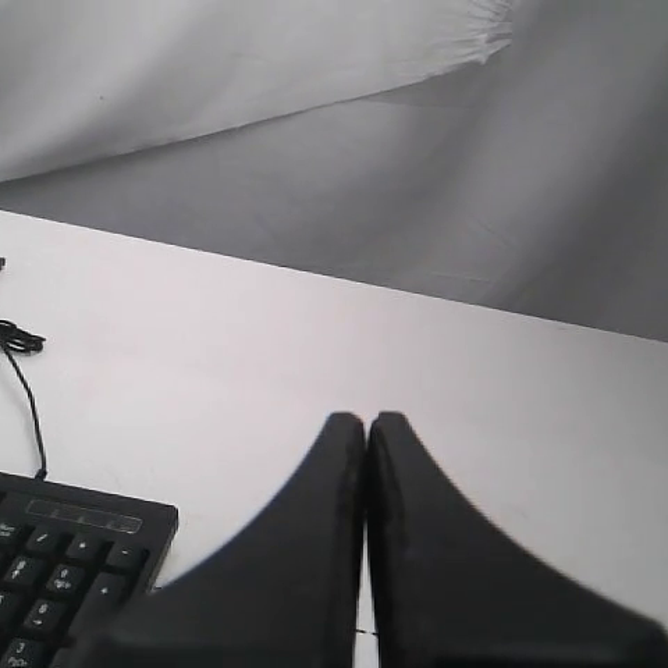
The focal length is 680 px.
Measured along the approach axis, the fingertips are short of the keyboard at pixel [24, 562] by 6.0 inches.
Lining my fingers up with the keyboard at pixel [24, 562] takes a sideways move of 5.9 inches left.
